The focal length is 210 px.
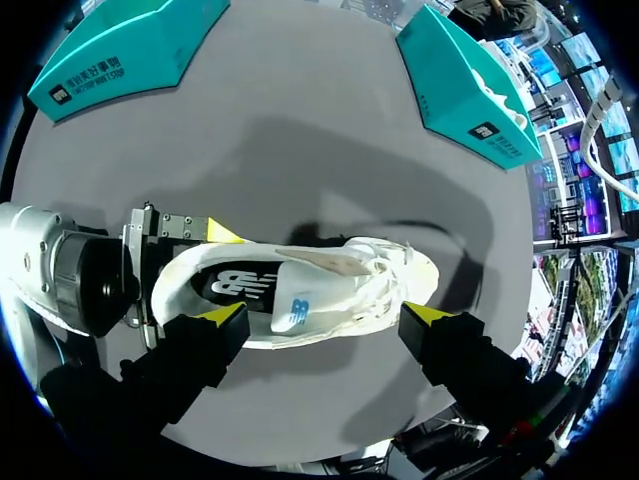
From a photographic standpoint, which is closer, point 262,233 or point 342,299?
point 342,299

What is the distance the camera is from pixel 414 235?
287 millimetres

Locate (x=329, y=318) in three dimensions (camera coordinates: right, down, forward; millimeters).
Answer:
(4, 66, 150)

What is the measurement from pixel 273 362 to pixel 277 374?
0.063 feet

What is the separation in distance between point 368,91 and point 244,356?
0.419 m

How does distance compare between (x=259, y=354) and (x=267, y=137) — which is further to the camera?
(x=267, y=137)

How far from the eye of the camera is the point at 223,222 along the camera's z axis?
0.696 ft

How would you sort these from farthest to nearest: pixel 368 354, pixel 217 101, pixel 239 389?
pixel 368 354 → pixel 217 101 → pixel 239 389

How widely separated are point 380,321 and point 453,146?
0.364m

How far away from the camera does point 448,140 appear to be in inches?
13.29

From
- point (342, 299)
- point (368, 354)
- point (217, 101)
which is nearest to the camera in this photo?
point (342, 299)

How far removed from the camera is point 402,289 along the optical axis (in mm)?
183

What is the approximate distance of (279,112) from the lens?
24.1cm

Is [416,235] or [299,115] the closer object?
[299,115]

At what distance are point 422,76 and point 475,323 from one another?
42.2 cm

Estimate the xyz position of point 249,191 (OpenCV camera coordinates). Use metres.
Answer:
(-0.084, -0.044, 0.223)

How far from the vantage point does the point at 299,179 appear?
242 mm

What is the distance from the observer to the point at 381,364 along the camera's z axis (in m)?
0.256

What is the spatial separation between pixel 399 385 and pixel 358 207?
29.4cm

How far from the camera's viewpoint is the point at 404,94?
0.314 meters

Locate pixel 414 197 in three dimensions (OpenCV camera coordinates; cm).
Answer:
(13.5, -4.9, 29.3)

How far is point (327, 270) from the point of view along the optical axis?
0.153 metres

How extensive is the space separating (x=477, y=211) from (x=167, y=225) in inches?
19.38
